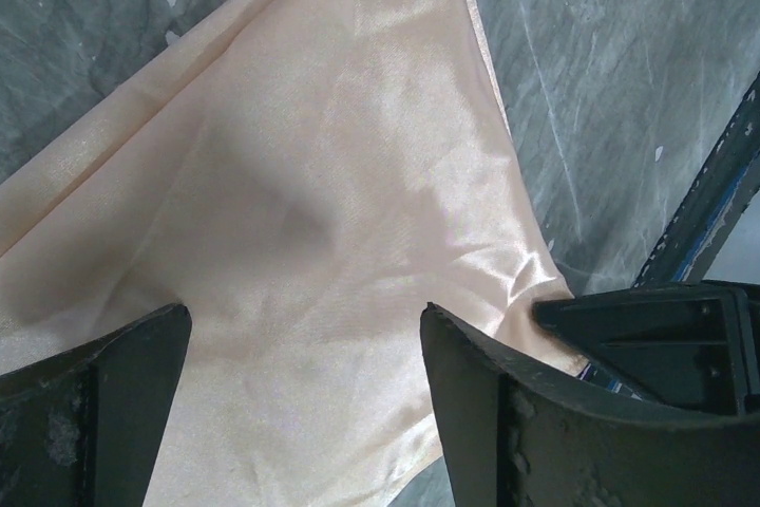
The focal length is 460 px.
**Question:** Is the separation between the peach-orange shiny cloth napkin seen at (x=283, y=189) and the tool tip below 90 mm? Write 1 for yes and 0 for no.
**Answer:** 1

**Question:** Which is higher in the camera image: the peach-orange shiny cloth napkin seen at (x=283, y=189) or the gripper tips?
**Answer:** the peach-orange shiny cloth napkin seen at (x=283, y=189)

